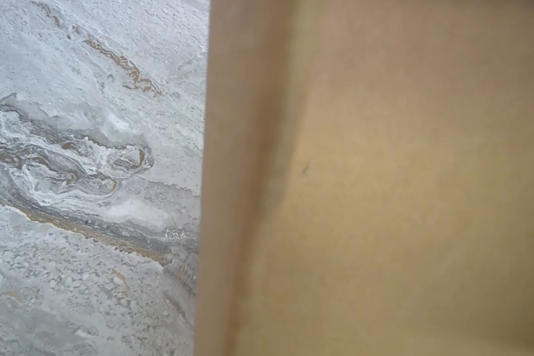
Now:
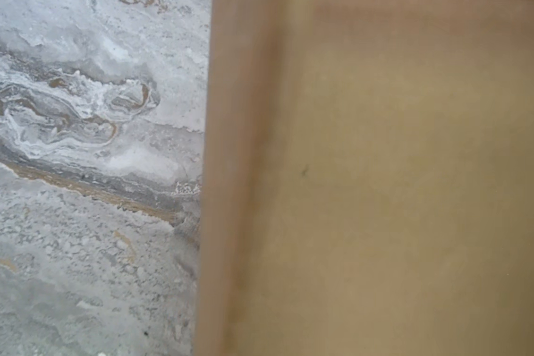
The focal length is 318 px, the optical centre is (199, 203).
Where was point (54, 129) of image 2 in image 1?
[63, 182]
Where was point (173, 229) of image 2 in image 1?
[162, 268]
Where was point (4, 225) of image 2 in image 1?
[14, 261]
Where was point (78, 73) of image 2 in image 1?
[86, 139]
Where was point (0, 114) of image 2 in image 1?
[18, 169]
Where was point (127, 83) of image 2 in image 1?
[127, 148]
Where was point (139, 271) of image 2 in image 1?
[131, 304]
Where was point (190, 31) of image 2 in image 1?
[179, 111]
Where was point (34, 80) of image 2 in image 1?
[49, 143]
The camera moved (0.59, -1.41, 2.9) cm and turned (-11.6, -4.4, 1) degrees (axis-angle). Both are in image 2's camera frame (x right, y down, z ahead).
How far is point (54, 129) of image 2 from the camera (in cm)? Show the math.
In image 1: (63, 182)
Lens distortion: small
Without the rotation = (63, 182) rotated by (11.6, 4.4, -1) degrees = (86, 119)
Disparity in x = 86 - 54 = 32 px
Pixels from centre = 86 - 199 = -113 px
Depth = (focal length * move right - pixels from centre * move ahead) / disparity = (318 * 0.59 - (-113) * 2.9) / 32 = (187.62 - (-327.7)) / 32 = 515.32 / 32 = 16.1 cm
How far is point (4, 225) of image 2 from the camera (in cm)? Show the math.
In image 1: (14, 261)
Lens distortion: small
Without the rotation = (14, 261) rotated by (11.6, 4.4, -1) degrees = (49, 198)
Disparity in x = 49 - 4 = 45 px
Pixels from centre = 49 - 199 = -150 px
Depth = (focal length * move right - pixels from centre * move ahead) / disparity = (318 * 0.59 - (-150) * 2.9) / 45 = (187.62 - (-435)) / 45 = 622.62 / 45 = 13.8 cm
